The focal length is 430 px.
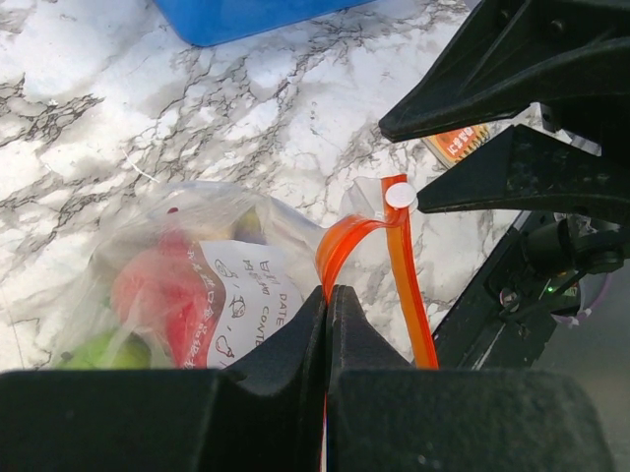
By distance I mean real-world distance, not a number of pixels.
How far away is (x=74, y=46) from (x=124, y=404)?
0.45 m

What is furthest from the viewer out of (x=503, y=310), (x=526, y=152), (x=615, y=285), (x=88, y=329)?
(x=615, y=285)

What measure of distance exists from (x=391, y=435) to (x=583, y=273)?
540 millimetres

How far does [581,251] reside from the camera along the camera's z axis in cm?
43.2

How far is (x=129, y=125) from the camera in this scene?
0.39m

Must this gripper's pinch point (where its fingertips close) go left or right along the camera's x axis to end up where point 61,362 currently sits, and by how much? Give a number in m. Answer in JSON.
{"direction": "left", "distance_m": 0.186}

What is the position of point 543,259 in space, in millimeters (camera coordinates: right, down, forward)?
(279, 28, 495)

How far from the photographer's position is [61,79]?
0.38 meters

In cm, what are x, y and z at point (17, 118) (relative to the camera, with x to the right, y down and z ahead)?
(-23.4, -9.3, 35.7)

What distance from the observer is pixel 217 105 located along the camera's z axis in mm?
429

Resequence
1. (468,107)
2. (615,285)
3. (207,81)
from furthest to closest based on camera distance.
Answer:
(615,285), (207,81), (468,107)

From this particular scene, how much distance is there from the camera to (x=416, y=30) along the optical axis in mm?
587

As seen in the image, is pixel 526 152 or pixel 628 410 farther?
pixel 628 410

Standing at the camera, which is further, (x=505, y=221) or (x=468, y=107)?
(x=505, y=221)

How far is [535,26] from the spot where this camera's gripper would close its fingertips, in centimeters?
13.8

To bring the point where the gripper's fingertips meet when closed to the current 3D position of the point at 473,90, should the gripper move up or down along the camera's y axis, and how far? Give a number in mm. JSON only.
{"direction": "up", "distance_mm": 81}

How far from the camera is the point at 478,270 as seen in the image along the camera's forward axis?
500 mm

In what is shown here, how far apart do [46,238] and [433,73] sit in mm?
305

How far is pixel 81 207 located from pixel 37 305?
0.263ft

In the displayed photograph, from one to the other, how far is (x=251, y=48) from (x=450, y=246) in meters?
0.31

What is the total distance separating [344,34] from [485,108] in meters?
0.42

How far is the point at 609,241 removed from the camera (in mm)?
412

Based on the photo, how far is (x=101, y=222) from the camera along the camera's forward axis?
35.7cm

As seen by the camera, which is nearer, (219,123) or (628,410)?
(219,123)

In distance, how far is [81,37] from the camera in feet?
1.30

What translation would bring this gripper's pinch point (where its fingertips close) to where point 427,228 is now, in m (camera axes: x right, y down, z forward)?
(0.125, -0.029, 0.337)

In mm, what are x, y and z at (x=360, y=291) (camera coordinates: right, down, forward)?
(47, 56, 428)
